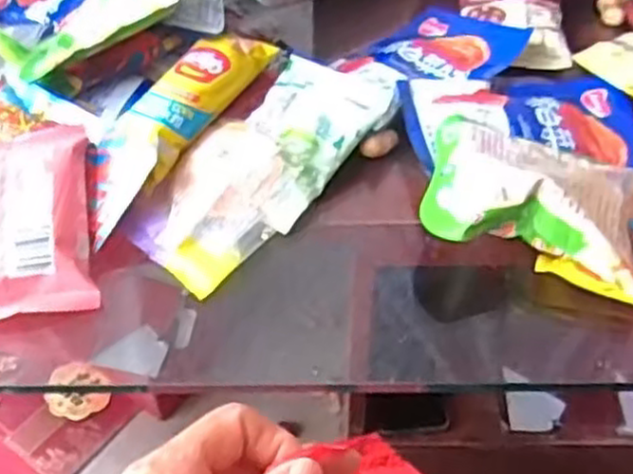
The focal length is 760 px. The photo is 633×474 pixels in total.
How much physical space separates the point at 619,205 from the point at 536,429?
1.268ft

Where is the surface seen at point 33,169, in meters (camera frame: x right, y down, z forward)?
(-0.186, -0.045, 0.492)

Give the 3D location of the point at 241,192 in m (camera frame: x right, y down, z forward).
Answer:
(-0.049, -0.029, 0.497)

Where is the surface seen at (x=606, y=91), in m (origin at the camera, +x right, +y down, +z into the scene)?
(0.221, -0.111, 0.587)

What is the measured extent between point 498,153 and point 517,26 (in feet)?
0.639

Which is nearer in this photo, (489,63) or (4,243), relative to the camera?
(4,243)

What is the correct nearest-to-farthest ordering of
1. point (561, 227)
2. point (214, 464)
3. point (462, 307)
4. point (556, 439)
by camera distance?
1. point (214, 464)
2. point (561, 227)
3. point (462, 307)
4. point (556, 439)

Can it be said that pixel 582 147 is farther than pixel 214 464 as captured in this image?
Yes

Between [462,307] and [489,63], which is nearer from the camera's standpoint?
[462,307]

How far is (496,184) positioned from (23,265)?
11.37 inches

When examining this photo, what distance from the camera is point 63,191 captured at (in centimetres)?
48.4

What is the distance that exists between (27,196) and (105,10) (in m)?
0.171

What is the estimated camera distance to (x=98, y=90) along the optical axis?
0.576m

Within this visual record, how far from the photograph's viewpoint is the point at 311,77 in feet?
1.856

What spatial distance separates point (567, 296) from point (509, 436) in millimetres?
370

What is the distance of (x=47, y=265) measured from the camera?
45.6 centimetres

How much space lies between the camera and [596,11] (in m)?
0.676

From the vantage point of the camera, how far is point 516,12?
649 millimetres

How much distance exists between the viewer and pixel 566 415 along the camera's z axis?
2.624 ft

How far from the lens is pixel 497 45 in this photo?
613 millimetres

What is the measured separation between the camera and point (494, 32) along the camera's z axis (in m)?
0.628

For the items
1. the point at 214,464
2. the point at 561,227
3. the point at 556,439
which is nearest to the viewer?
the point at 214,464

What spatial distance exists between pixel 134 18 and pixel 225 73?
2.96 inches
